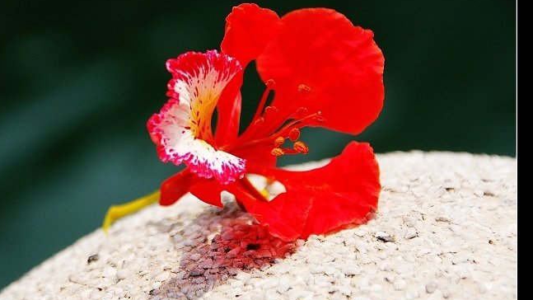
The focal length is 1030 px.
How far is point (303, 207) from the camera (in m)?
0.320
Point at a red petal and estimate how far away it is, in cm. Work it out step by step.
Location: (323, 195)
Edges: (260, 222), (379, 171)
Apparent size = sqrt((379 - 260)**2 + (222 - 171)**2) = 129 px
Physical size ~ 4.1 cm
Distance = focal length * physical size / apparent size = 1030 * 4.1 / 129 = 32.7 cm
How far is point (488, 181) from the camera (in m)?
0.356
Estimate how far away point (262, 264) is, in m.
0.317
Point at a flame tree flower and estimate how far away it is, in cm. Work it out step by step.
Location: (289, 102)
Edges: (104, 223), (381, 55)
Apparent size = sqrt((381 - 104)**2 + (223 - 55)**2) = 324 px
Physical size ~ 10.5 cm
Distance = focal length * physical size / apparent size = 1030 * 10.5 / 324 = 33.4 cm
